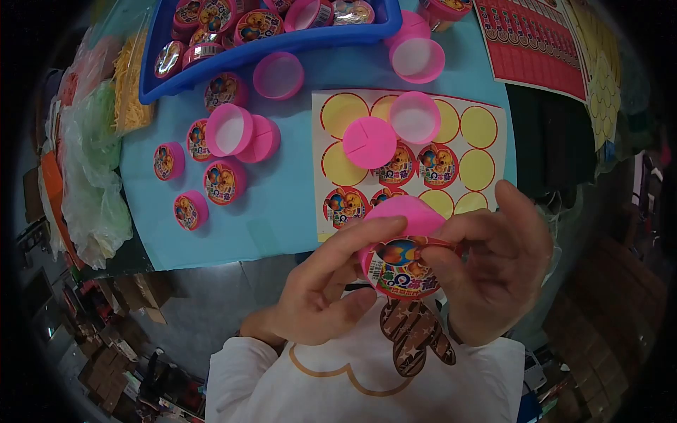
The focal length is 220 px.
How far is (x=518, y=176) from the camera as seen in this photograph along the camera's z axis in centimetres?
25.7

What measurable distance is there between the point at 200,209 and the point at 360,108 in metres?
0.284

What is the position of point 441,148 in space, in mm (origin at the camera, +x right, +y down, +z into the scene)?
(139, -87, 262)

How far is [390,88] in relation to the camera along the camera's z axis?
0.794ft

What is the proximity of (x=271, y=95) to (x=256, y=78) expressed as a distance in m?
0.036

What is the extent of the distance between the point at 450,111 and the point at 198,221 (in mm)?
409

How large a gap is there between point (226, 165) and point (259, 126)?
71mm

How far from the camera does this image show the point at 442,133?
255 mm

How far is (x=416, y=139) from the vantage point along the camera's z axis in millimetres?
257

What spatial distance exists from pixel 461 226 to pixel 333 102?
215 millimetres

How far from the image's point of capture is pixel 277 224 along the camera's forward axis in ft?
1.012

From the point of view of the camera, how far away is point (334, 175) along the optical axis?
28.7cm

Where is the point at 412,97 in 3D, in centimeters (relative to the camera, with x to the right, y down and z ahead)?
(8.7, -13.8, 22.3)

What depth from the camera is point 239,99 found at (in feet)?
0.812

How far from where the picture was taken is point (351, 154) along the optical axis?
0.251m

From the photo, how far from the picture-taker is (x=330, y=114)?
0.251 meters

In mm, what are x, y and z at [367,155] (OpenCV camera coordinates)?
(33, -67, 250)
